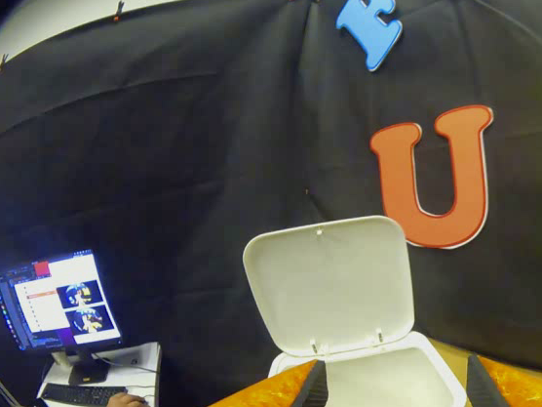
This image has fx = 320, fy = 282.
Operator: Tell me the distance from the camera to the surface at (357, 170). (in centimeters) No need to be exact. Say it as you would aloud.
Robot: Seventy-seven centimetres.
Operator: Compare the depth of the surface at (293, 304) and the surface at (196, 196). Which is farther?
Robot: The surface at (196, 196).
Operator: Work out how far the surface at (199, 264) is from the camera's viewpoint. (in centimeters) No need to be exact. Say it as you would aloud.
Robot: One hundred two centimetres.
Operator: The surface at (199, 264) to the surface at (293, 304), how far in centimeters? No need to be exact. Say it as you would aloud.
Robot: Seventy-one centimetres.
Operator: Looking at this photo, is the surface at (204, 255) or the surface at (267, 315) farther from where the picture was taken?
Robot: The surface at (204, 255).
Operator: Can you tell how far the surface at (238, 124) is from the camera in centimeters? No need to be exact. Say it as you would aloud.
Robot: One hundred centimetres.
